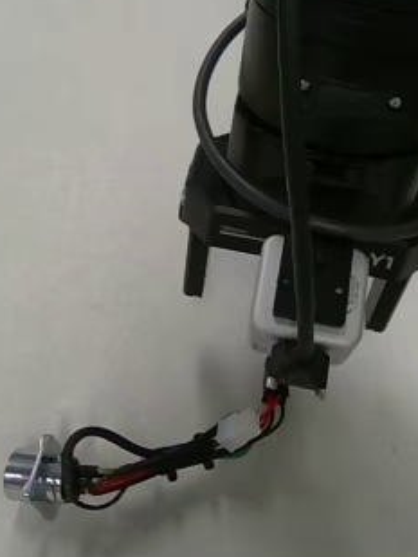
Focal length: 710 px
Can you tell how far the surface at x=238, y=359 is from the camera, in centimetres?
42.3 cm
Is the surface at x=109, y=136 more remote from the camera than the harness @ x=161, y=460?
yes
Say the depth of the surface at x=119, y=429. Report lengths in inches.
15.5 in
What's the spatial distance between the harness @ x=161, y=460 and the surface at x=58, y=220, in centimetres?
18.1 cm
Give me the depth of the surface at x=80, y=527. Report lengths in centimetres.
36.3 cm
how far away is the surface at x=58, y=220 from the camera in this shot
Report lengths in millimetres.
456 mm
